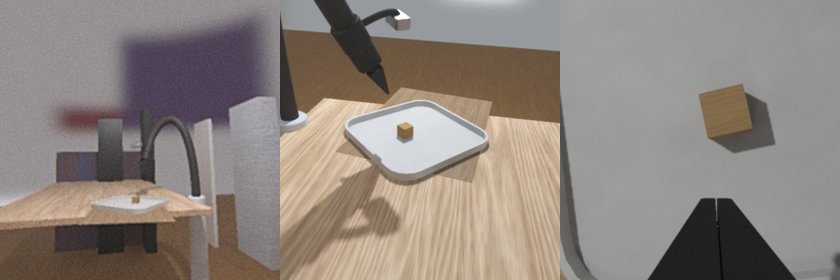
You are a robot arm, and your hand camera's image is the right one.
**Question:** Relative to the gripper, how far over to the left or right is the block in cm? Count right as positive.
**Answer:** 1.0

